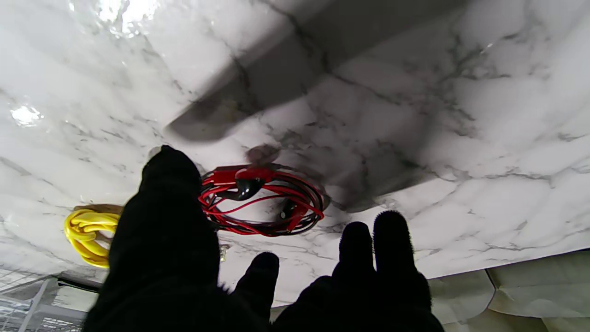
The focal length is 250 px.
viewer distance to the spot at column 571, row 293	46.3 cm.
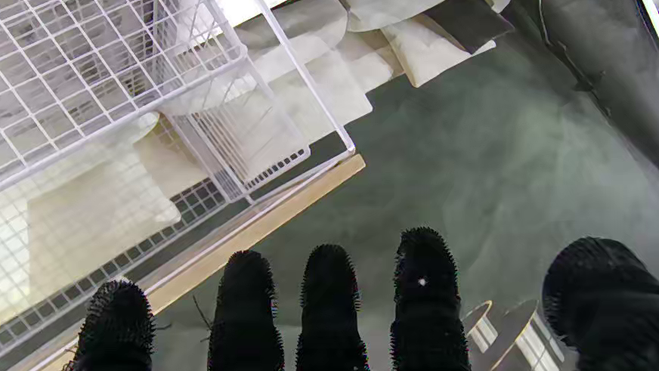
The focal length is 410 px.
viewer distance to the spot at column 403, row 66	91.7 cm.
